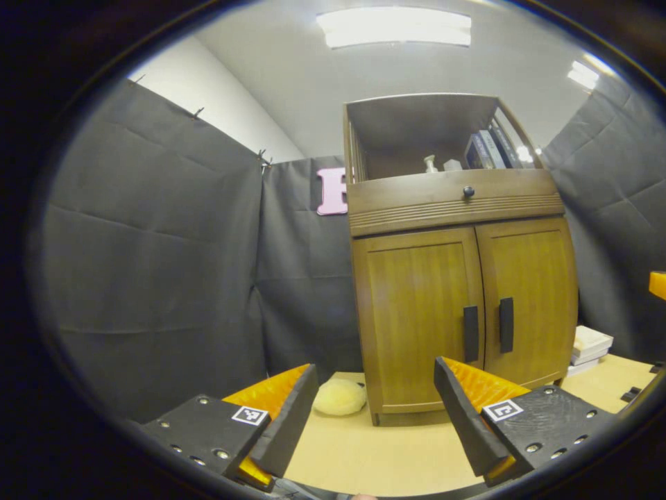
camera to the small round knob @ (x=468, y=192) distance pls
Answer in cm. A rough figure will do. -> 41 centimeters
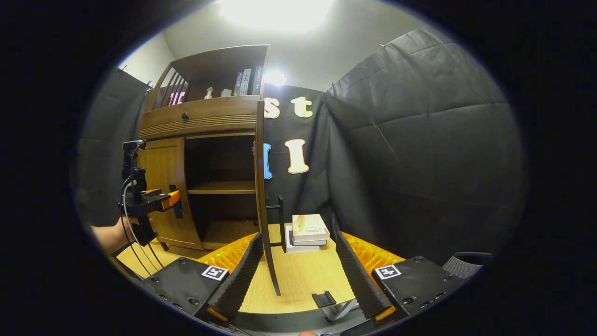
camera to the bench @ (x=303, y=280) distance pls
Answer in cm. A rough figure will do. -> 43 centimeters
